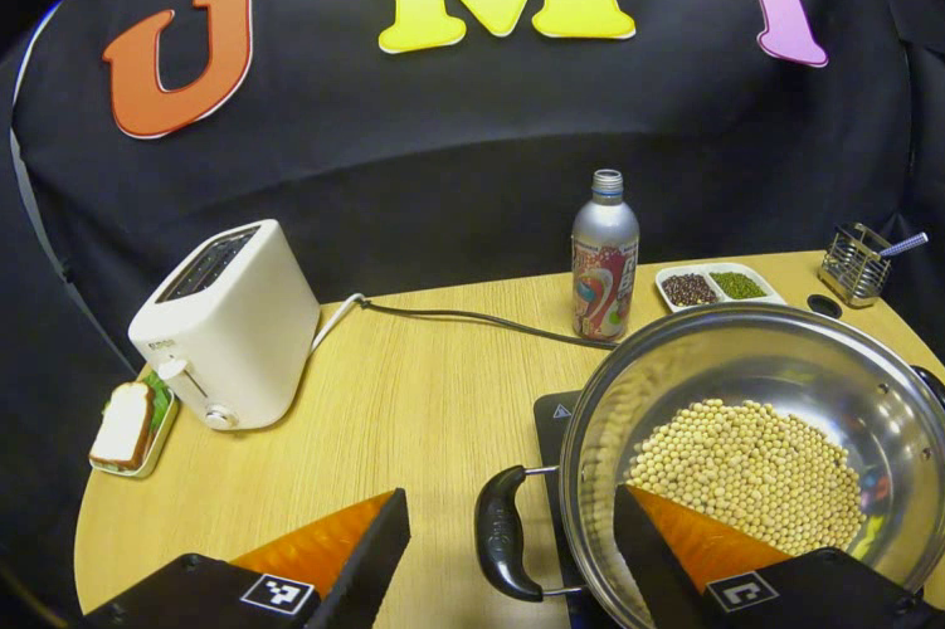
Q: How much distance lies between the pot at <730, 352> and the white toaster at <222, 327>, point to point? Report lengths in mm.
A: 394
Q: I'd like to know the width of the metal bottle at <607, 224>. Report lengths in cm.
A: 5.7
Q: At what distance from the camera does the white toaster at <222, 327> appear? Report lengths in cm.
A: 27.4
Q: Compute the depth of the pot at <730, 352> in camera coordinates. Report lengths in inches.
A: 9.5
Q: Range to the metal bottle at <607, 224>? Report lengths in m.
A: 0.326
